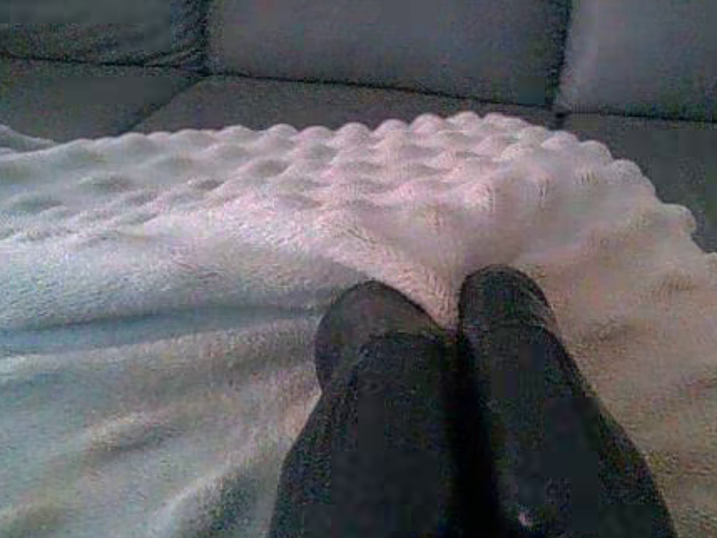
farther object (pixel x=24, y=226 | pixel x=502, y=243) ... Pixel x=24, y=226
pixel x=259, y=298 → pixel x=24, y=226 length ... 0.06 meters
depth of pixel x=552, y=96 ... 0.93 meters
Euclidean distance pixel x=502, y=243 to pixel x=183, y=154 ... 0.10 meters
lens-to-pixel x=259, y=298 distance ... 0.11 meters
